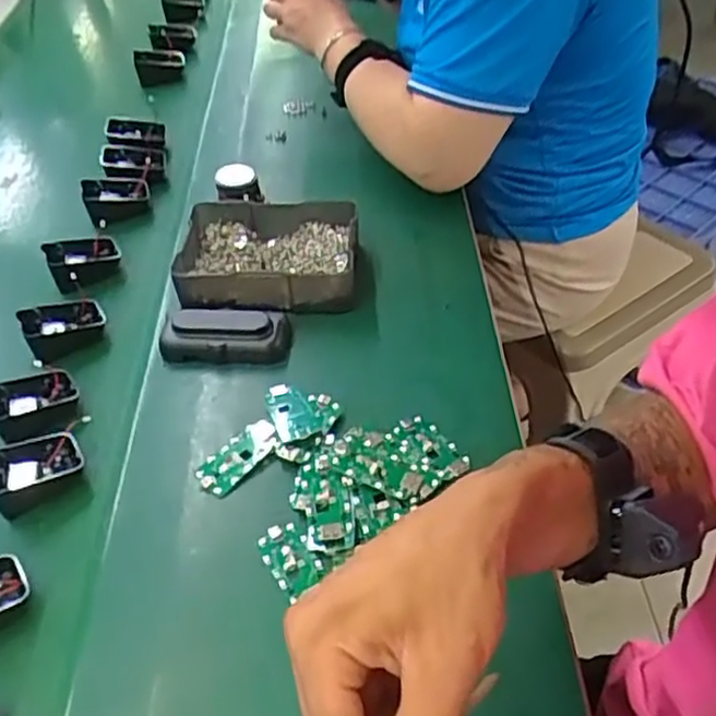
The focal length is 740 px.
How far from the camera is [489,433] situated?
1.810 ft

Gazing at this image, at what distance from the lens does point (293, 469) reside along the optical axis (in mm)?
537

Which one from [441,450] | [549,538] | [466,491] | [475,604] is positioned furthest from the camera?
[441,450]

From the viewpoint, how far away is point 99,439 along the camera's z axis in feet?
1.898

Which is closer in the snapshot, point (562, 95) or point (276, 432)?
point (276, 432)

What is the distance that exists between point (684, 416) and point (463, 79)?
41.5 centimetres

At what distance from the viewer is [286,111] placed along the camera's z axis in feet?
3.163

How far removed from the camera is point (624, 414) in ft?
1.362

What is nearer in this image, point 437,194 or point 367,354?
point 367,354

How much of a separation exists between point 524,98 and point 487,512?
526 mm

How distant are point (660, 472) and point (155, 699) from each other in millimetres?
318

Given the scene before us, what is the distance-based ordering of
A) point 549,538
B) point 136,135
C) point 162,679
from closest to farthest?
point 549,538
point 162,679
point 136,135

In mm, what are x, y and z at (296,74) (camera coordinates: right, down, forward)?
(-84, -386, 1010)

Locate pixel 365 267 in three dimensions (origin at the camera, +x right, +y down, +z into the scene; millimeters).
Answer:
(7, -85, 700)

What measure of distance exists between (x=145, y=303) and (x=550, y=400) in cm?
55.7

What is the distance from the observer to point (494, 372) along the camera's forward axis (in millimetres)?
588

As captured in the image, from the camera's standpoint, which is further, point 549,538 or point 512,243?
point 512,243

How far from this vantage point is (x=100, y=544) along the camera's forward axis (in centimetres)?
51.5

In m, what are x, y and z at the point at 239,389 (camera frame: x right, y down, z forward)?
(-0.097, 0.025, 0.607)

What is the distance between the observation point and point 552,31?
2.208 ft

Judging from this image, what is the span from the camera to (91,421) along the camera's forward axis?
58.4cm

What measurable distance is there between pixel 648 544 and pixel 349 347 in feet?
1.131

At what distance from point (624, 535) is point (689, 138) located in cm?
132.0
